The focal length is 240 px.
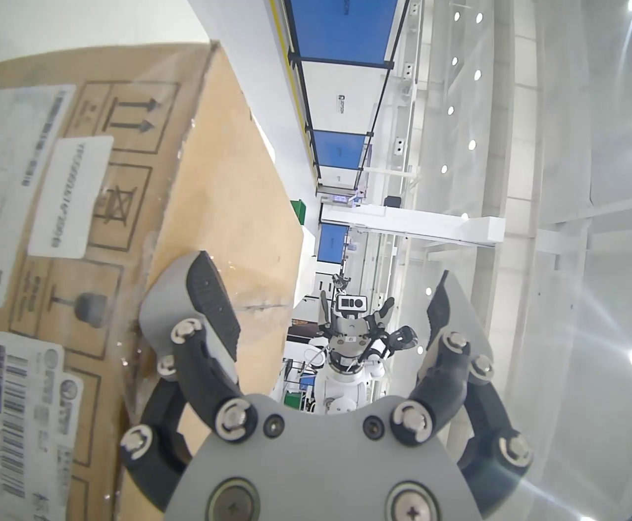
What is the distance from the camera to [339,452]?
52mm

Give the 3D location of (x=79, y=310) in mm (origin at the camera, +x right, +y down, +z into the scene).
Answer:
(-85, 18, 82)

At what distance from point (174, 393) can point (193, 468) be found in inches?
1.22

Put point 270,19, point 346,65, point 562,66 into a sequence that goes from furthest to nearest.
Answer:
point 562,66, point 346,65, point 270,19

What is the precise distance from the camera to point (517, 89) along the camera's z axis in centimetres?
377.3

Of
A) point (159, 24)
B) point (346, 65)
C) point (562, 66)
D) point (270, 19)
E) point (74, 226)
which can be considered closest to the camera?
point (74, 226)

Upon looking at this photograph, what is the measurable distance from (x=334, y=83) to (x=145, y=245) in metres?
3.47

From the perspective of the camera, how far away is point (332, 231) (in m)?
6.79

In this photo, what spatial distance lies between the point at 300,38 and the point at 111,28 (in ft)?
9.59

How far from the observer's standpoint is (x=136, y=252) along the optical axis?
0.279 ft

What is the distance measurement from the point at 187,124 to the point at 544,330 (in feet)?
17.60

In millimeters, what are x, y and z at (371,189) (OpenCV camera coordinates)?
(1466, -1864, 6161)

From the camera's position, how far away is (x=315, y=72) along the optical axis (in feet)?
8.80

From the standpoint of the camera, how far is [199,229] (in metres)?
0.11

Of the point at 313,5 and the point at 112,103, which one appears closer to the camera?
the point at 112,103

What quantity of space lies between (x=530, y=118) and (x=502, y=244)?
2.30 metres

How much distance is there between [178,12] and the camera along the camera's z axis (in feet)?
0.83

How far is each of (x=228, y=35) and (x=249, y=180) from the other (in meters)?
1.94

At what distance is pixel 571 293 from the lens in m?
3.27

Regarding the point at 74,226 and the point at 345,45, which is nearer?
the point at 74,226

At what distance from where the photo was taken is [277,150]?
2.79 metres

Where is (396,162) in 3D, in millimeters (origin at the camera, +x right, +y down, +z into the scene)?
(2036, -2502, 5892)

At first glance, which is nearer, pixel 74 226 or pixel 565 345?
pixel 74 226
